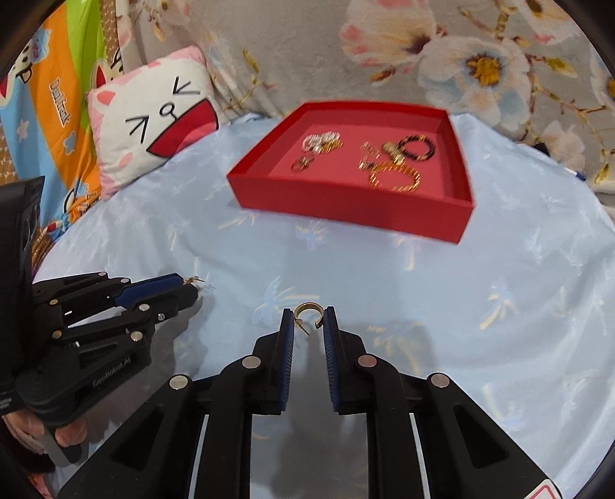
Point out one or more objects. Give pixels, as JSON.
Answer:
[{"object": "gold post", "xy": [193, 281]}]

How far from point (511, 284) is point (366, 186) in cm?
15.6

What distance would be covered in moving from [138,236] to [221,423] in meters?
0.312

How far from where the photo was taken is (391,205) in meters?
0.187

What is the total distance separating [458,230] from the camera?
0.581 ft

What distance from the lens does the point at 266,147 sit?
287 millimetres

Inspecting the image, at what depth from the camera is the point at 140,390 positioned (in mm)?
130

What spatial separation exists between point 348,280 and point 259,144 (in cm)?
20.7

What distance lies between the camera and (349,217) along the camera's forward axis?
0.711 ft

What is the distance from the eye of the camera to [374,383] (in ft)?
0.220

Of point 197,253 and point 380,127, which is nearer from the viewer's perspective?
point 197,253

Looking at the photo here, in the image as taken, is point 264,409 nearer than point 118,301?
Yes

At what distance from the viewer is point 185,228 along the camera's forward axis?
0.258 metres

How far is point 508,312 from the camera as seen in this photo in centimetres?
13.6

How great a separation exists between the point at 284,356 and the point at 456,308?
5.35 inches

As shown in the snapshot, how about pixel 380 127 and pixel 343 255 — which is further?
pixel 380 127

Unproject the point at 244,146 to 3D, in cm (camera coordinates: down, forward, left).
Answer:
(-20.1, 38.4, 11.7)

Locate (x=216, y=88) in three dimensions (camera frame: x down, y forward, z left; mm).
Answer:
(-479, 508, 262)
